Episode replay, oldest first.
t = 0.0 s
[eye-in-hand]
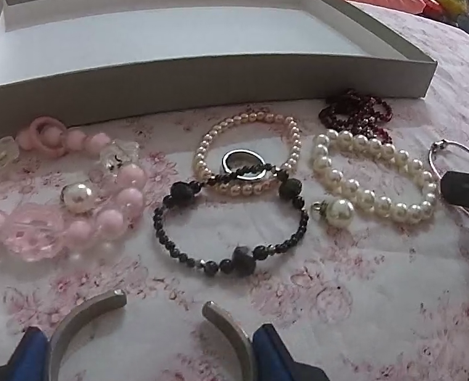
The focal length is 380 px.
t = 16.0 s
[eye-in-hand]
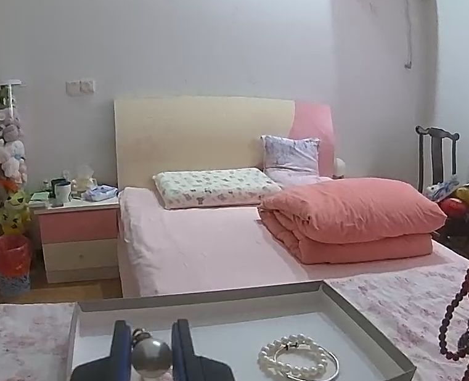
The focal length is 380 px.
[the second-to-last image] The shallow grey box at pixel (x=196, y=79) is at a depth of 20.1 cm.
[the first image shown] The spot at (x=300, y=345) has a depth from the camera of 12.7 cm.
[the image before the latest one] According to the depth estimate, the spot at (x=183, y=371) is 11.3 cm from the camera.
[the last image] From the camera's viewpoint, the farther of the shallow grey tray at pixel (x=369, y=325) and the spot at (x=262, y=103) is the spot at (x=262, y=103).
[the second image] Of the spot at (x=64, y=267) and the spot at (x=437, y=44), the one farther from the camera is the spot at (x=437, y=44).
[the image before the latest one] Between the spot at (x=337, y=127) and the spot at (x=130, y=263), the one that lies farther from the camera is the spot at (x=337, y=127).
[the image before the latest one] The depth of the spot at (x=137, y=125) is 19.9 cm.
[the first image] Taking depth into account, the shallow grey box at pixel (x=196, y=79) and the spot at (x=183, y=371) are 14.8 cm apart.
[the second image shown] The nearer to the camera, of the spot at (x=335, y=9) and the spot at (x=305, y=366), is the spot at (x=305, y=366).
